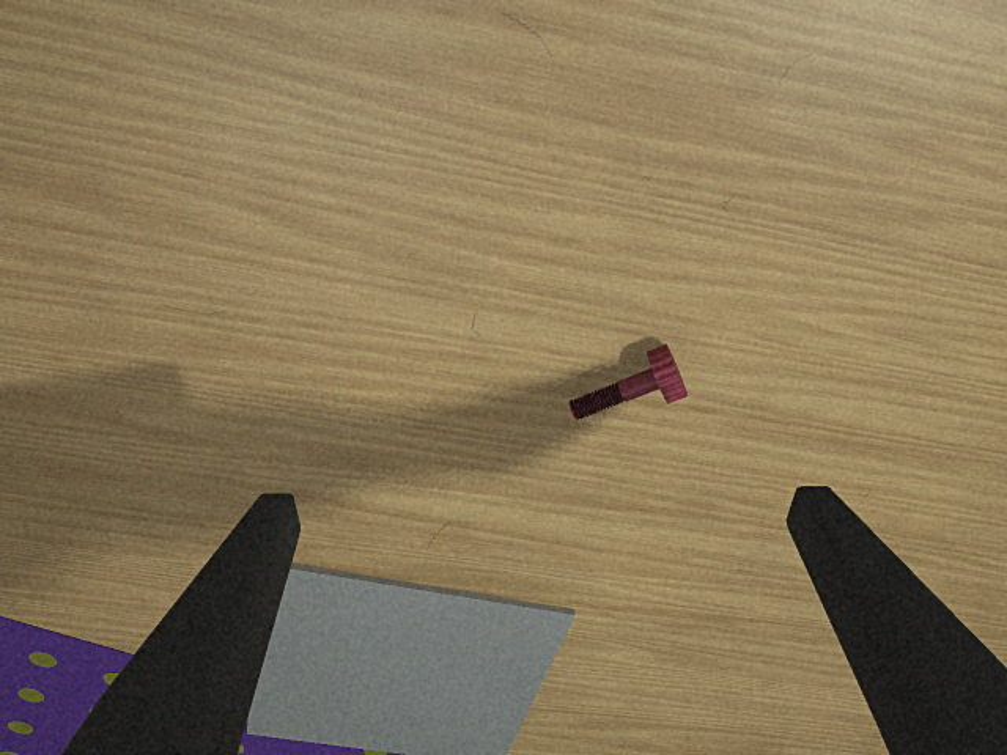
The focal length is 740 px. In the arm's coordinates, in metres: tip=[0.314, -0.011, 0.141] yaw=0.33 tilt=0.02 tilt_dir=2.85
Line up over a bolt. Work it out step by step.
Bolt: pixel (636, 386)
Where the gripper would land: (535, 353)
Gap right in the image ~ 0.025 m
Gap up in the image ~ -0.003 m
Image right, in the arm's axes = (cos(yaw), sin(yaw)) = (cos(0.33), sin(0.33)) = (0.946, 0.324)
Image up, in the arm's axes = (-sin(yaw), cos(yaw)) = (-0.324, 0.946)
Move = gap right * image right + gap up * image up = 0.025 * (0.946, 0.324) + (-0.003) * (-0.324, 0.946) = (0.025, 0.005) m
New position = tip + move = (0.314, -0.011) + (0.025, 0.005) = (0.339, -0.006) m
Length of the move = sqrt(0.025**2 + 0.005**2) = 0.025 m
Lined up before the move (within 0.02 m)? 0.025 >= 0.02, so no
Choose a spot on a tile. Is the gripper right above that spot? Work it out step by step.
Tile: pixel (402, 666)
Where the gripper would land: (535, 353)
Gap right in the image ~ -0.046 m
Gap up in the image ~ -0.135 m
Image right, in the arm's axes = (cos(yaw), sin(yaw)) = (cos(0.33), sin(0.33)) = (0.946, 0.324)
Image up, in the arm's axes = (-sin(yaw), cos(yaw)) = (-0.324, 0.946)
Move = gap right * image right + gap up * image up = -0.046 * (0.946, 0.324) + (-0.135) * (-0.324, 0.946) = (0.000, -0.143) m
New position = tip + move = (0.314, -0.011) + (0.000, -0.143) = (0.314, -0.154) m
Length of the move = sqrt(0.000**2 + (-0.143)**2) = 0.143 m
Lined up (within 0.02 m)? 0.143 >= 0.02, so no
